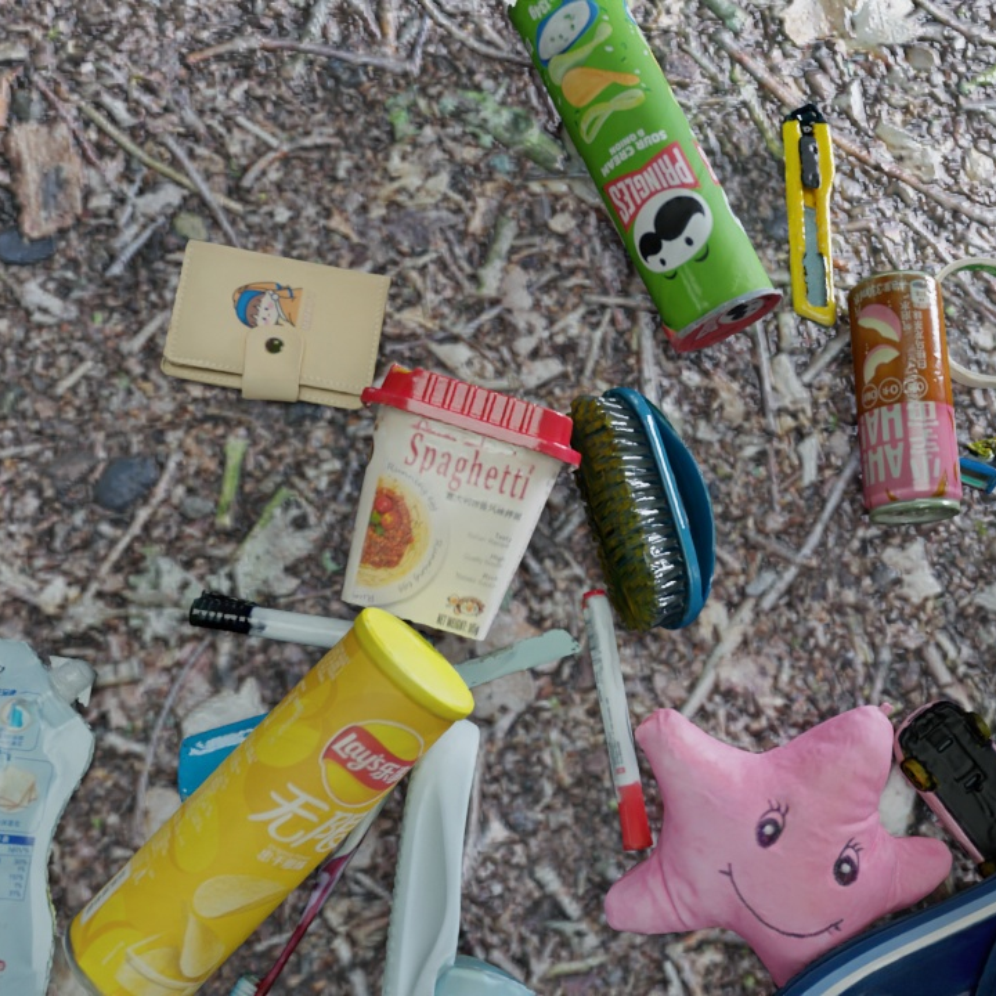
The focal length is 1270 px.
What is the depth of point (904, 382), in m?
0.738
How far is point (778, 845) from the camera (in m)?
0.645
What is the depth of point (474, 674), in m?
0.679
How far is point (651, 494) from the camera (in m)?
0.698
